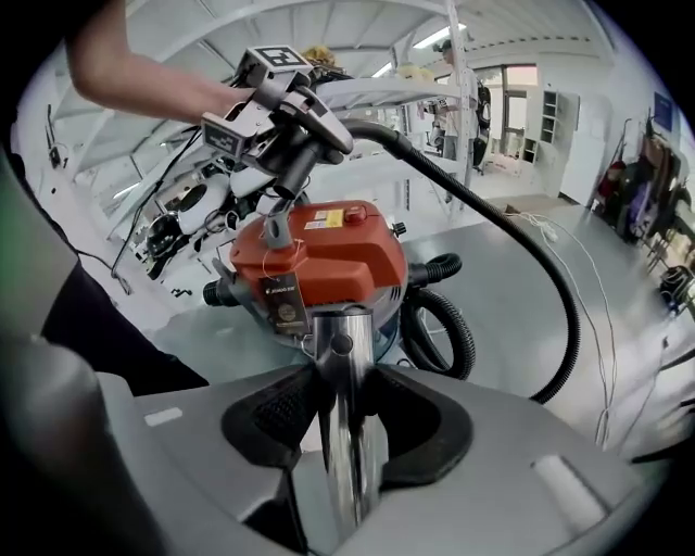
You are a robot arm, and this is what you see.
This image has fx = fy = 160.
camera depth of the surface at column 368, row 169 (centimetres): 70
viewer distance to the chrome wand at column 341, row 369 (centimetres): 9
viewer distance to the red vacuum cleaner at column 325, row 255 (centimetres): 21
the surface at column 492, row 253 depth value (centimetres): 67
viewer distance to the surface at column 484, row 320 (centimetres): 48
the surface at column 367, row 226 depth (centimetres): 22
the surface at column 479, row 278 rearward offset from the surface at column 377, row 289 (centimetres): 36
